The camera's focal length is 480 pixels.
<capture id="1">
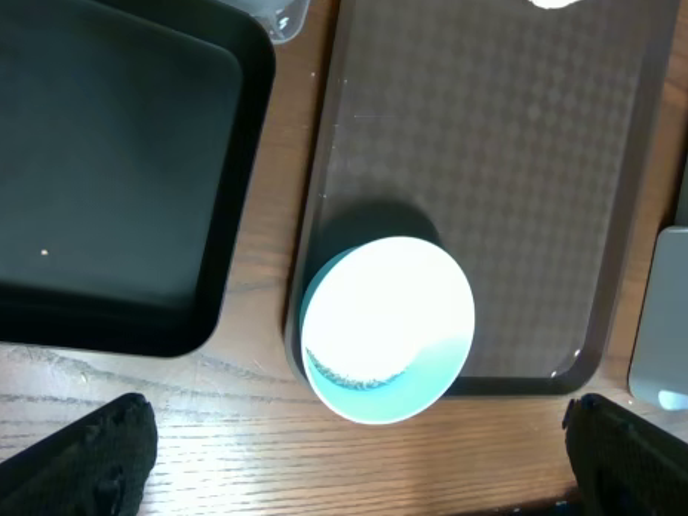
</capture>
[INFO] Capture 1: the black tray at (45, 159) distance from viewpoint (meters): 0.252
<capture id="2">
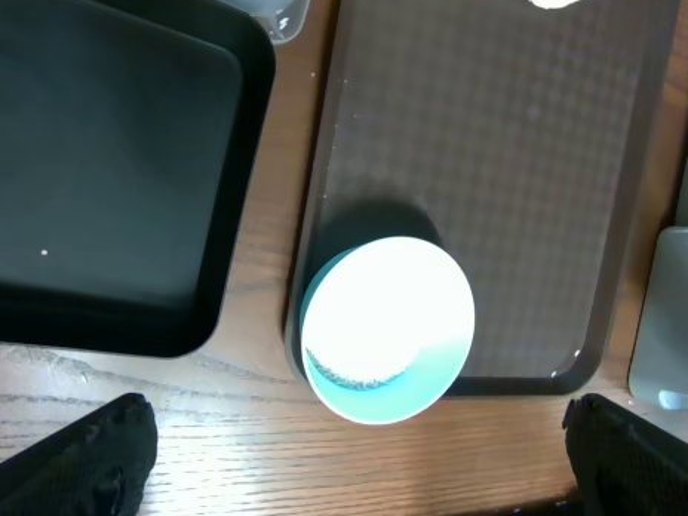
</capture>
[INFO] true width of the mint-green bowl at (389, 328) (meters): 0.116
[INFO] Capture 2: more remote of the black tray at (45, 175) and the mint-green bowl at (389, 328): mint-green bowl
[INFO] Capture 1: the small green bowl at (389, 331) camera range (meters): 0.337
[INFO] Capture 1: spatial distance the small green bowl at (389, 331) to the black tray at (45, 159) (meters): 0.230
